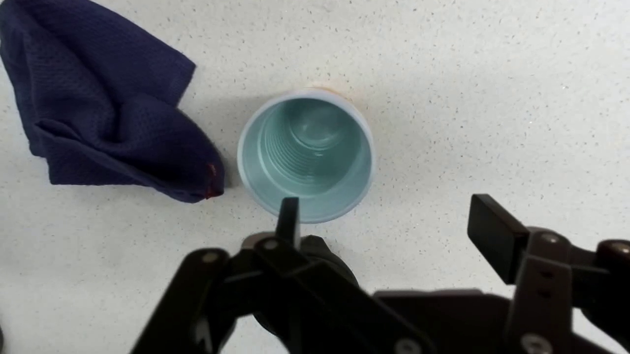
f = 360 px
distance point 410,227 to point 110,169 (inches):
13.0
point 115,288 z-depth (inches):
19.0
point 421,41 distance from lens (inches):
13.4
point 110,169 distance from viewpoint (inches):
14.4
